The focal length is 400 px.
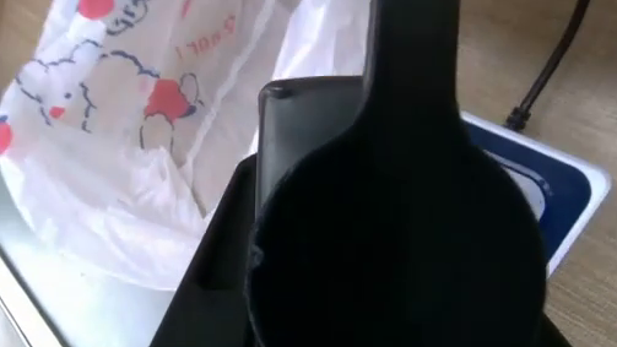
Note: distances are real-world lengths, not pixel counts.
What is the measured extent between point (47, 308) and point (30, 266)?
260 mm

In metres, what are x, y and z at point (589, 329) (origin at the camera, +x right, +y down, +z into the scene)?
(0.143, 0.080, 0.206)

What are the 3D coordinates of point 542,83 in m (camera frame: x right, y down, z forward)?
(0.123, -0.047, 0.217)

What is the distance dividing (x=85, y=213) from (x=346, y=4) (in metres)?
0.229

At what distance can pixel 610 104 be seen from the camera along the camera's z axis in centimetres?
20.6

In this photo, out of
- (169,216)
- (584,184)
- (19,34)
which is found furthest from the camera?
(19,34)

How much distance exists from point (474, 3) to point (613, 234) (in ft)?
0.478

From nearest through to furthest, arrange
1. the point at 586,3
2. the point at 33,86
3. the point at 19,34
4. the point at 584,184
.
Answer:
1. the point at 584,184
2. the point at 586,3
3. the point at 33,86
4. the point at 19,34

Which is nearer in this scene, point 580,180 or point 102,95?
point 580,180

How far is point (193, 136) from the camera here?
352 millimetres

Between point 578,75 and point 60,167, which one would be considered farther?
point 60,167

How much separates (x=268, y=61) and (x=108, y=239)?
175mm

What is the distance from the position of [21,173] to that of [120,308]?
159.7cm

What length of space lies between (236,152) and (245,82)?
0.057 meters

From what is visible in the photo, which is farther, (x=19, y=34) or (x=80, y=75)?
(x=19, y=34)

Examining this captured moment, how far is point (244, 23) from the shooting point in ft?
1.056

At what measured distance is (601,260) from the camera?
0.673 ft

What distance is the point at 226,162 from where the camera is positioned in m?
0.331

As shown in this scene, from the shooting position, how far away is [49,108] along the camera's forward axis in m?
0.282

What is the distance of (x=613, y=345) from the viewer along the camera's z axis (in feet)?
0.660

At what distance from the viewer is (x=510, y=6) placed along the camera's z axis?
229mm

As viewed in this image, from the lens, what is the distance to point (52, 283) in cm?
190.9

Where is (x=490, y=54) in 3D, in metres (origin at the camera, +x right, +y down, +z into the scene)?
(0.103, -0.068, 0.234)
